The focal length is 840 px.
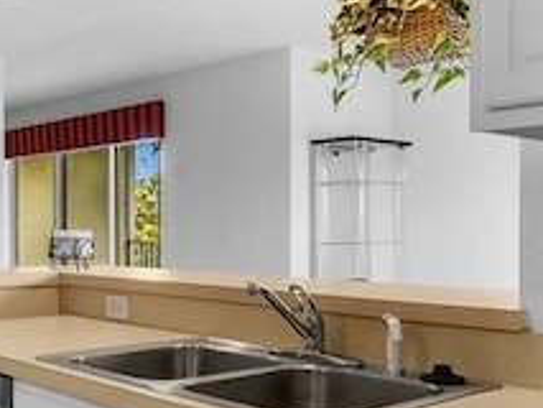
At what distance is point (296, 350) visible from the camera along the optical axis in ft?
6.79

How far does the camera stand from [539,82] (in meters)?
1.36

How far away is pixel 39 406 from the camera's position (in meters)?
1.82

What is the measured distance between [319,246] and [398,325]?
13.1ft

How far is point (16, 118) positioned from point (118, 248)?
2.18m

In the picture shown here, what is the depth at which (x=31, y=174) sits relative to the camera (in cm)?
854

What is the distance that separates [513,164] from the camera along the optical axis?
583 centimetres

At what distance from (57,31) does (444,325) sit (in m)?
2.73

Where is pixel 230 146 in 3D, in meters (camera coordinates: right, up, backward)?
(-0.31, 0.41, -6.11)

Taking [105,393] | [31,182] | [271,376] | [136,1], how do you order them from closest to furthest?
[105,393] < [271,376] < [136,1] < [31,182]

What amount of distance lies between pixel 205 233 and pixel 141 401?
4.75 m

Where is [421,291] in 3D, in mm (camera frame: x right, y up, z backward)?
(340, -206, -2093)

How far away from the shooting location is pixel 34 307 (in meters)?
2.74

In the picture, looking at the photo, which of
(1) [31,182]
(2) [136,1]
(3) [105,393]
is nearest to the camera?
(3) [105,393]

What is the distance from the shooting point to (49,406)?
1.79 metres

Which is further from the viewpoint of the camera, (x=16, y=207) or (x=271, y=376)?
(x=16, y=207)

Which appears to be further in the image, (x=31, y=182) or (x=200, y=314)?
(x=31, y=182)

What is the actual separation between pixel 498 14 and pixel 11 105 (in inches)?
293

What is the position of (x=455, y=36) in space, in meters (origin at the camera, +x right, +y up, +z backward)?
(0.42, 0.39, -2.08)

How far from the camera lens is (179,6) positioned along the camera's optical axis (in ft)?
15.1

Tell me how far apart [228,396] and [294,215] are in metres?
3.92

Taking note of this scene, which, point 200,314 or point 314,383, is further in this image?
point 200,314

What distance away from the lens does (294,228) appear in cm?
572
